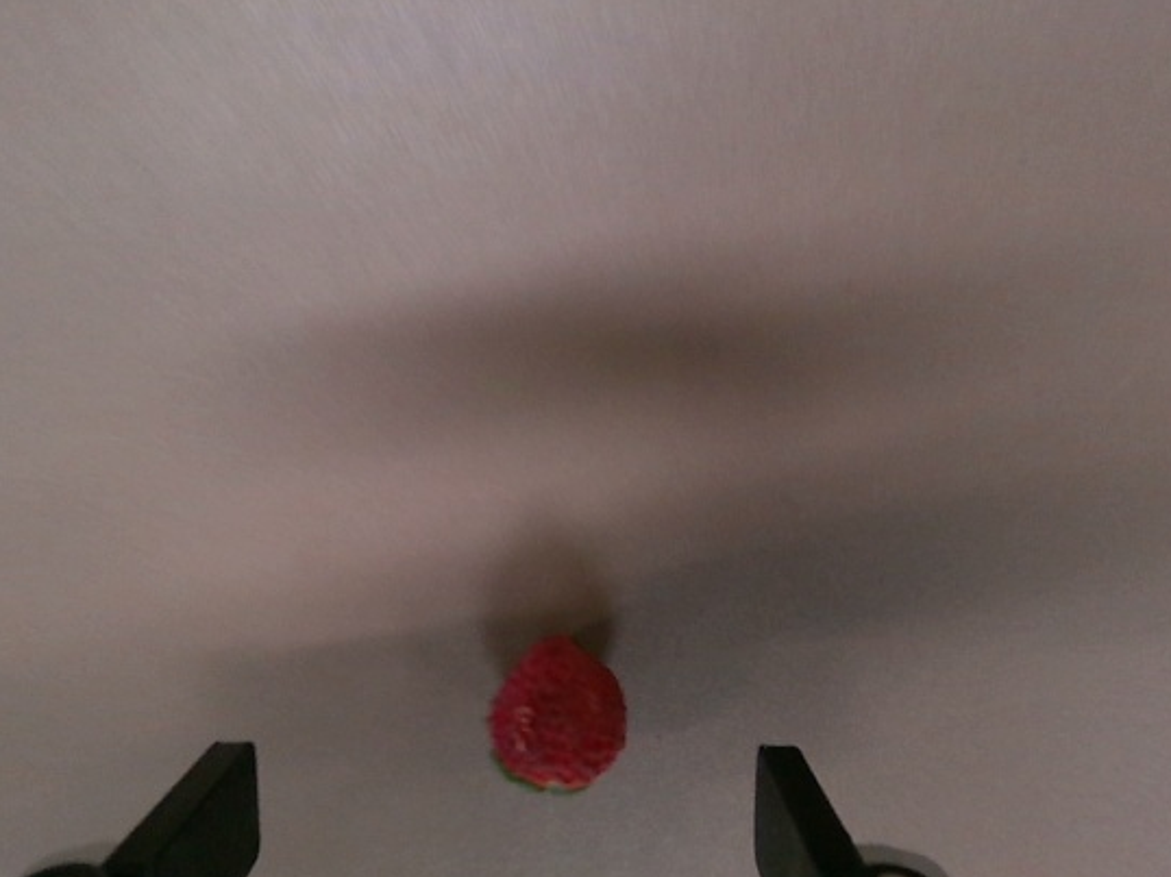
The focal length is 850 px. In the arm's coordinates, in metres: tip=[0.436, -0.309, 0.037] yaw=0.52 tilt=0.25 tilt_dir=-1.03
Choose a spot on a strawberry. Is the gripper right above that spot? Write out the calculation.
Strawberry: pixel (558, 723)
Where the gripper would land: (512, 708)
Gap right in the picture ≈ 0.009 m
Gap up in the picture ≈ -0.002 m
Picture right, in the arm's axes = (cos(yaw), sin(yaw)) = (cos(0.52), sin(0.52)) = (0.868, 0.497)
Picture up, in the arm's axes = (-sin(yaw), cos(yaw)) = (-0.497, 0.868)
Move = gap right × picture right + gap up × picture up = 0.009 × (0.868, 0.497) + (-0.002) × (-0.497, 0.868) = (0.009, 0.003) m
Target = tip + move = (0.436, -0.309) + (0.009, 0.003) = (0.445, -0.306) m
Distance to move = √(0.009² + 0.003²) = 0.009 m
Lined up (within 0.02 m)? 0.009 < 0.02, so yes
